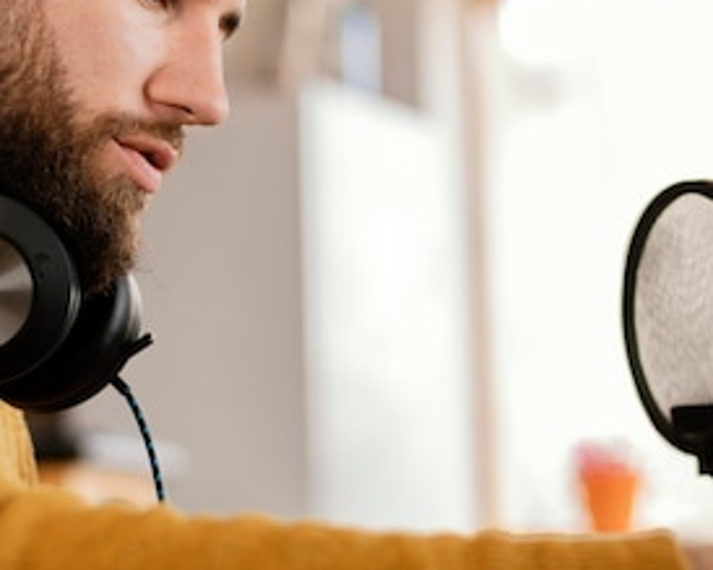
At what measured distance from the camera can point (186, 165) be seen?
191 inches

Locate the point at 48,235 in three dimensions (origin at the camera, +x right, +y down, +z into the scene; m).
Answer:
(-0.19, -0.03, 1.23)

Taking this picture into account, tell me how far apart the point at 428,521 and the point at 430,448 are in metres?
0.19

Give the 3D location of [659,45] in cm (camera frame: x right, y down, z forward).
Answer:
(78, -61, 516)

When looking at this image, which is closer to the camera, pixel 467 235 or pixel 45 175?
pixel 45 175

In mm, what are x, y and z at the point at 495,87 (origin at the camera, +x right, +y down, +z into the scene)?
(378, -538, 5467)

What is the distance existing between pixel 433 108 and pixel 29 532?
4.69 metres

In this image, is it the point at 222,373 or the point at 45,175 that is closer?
the point at 45,175

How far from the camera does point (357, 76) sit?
519cm

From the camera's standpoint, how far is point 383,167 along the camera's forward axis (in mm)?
5083

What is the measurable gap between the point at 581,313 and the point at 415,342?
0.46 metres

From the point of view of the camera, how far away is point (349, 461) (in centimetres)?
475

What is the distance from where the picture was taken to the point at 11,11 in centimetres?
132

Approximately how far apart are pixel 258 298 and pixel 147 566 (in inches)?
159

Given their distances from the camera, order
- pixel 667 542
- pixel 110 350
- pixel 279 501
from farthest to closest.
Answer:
pixel 279 501
pixel 110 350
pixel 667 542

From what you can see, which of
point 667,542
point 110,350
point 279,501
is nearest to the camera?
point 667,542

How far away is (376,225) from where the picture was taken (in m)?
5.04

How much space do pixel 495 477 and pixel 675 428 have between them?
444cm

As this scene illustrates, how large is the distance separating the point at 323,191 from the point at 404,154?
43 centimetres

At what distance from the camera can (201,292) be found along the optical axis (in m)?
4.82

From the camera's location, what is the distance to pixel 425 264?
5244mm

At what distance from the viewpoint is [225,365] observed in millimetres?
4770

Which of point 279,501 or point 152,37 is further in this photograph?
point 279,501
